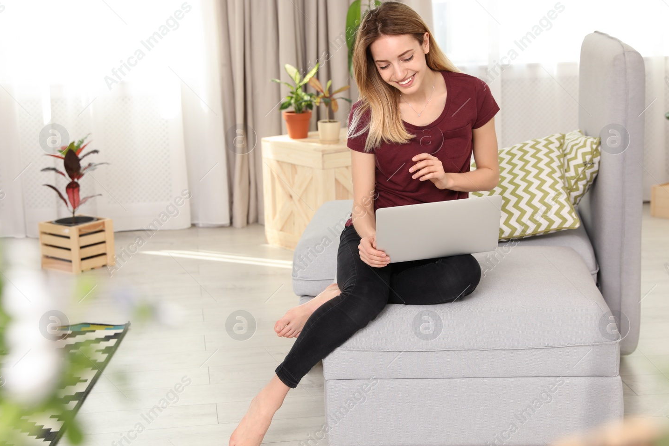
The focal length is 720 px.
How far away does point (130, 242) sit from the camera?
11.9 ft

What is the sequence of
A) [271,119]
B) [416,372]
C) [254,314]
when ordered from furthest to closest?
[271,119] > [254,314] > [416,372]

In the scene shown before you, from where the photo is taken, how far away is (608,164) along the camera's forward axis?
1.97 metres

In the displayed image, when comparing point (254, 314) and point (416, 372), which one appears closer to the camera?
point (416, 372)

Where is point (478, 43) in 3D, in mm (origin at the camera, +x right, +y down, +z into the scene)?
(783, -976, 3912)

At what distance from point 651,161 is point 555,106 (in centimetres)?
62

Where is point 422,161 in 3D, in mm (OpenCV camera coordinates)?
(208, -145, 1698)

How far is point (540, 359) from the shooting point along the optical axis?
162cm

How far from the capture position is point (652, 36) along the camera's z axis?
388cm

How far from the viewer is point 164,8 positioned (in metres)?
3.67

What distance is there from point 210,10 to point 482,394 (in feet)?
8.98

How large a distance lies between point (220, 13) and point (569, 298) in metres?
2.62

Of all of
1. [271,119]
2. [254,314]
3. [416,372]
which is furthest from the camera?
[271,119]

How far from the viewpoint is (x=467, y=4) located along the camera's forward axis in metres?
3.86

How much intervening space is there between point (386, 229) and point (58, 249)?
2030 millimetres

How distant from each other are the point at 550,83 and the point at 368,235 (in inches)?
101

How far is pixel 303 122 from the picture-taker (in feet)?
11.1

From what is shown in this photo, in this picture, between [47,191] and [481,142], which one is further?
[47,191]

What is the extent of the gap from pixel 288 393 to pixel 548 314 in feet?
2.53

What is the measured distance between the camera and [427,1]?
3.77 meters

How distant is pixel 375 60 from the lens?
1789 mm

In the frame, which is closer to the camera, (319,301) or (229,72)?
(319,301)

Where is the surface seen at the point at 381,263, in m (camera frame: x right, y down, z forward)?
(0.11, 0.09, 1.67)
